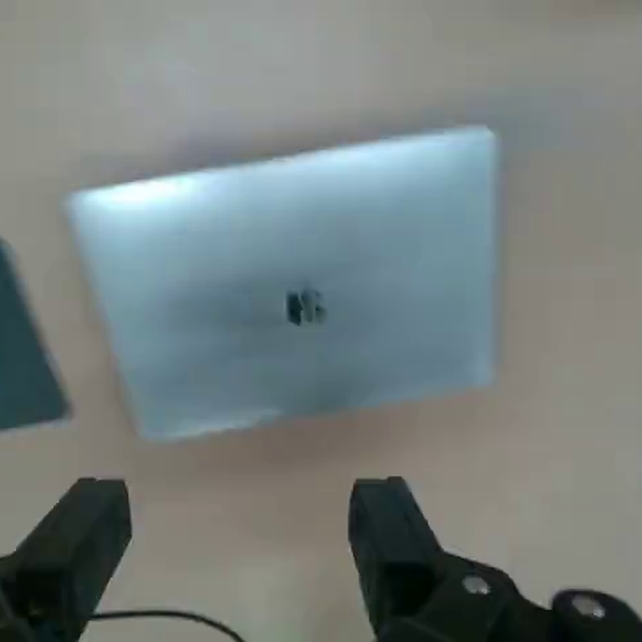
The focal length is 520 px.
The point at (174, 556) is 0 mm above the tabletop.
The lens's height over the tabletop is 392 mm.
